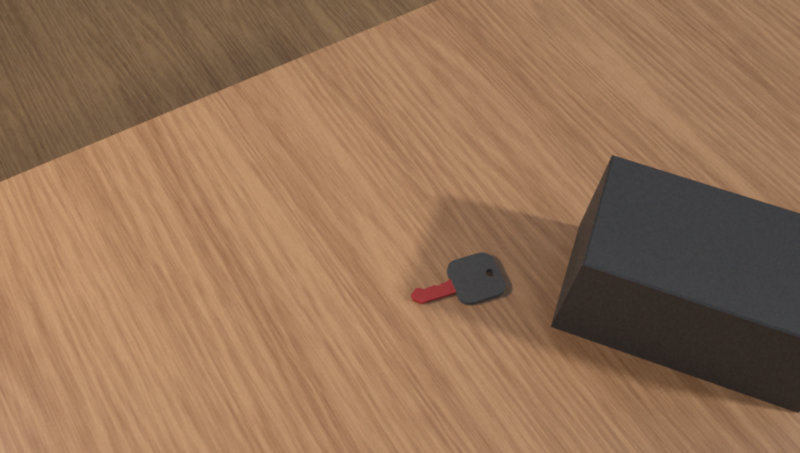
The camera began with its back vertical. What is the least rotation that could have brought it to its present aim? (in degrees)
57
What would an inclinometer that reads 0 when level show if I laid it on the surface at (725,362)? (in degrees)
90
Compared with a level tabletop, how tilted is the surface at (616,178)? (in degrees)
0
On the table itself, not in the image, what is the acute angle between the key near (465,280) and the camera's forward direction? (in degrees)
65
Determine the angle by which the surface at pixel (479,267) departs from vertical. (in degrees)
90
